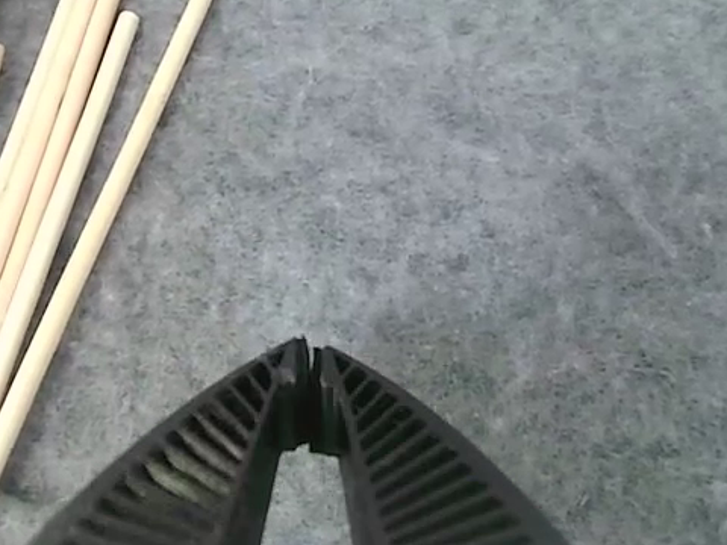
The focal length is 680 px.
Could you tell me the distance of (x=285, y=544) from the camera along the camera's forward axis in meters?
0.154

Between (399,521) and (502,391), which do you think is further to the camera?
(502,391)

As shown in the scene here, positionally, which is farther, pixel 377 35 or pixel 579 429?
pixel 377 35

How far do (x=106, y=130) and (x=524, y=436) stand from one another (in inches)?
5.37

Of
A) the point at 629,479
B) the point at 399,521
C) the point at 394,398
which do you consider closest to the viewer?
the point at 399,521

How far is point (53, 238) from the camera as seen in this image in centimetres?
17.6

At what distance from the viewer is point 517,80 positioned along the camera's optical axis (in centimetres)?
18.6

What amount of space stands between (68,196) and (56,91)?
0.032 m

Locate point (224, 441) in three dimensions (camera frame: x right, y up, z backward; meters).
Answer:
(-0.021, -0.025, -0.103)

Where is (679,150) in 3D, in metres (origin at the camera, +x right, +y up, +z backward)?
(0.082, 0.032, -0.177)

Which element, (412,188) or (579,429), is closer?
(579,429)

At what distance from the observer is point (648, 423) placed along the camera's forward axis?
15.7 cm

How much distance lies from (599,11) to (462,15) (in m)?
0.038

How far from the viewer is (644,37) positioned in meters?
0.188

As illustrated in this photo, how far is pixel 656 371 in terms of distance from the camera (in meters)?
0.160

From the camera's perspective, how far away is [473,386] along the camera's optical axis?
6.39 inches

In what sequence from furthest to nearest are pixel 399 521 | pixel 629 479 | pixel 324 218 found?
pixel 324 218 → pixel 629 479 → pixel 399 521

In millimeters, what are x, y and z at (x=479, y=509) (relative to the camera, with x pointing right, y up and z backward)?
(15, -30, -88)

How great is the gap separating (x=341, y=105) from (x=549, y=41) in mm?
61

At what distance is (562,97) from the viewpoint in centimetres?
18.4

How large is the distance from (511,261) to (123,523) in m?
0.114

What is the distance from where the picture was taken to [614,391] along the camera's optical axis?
0.159m
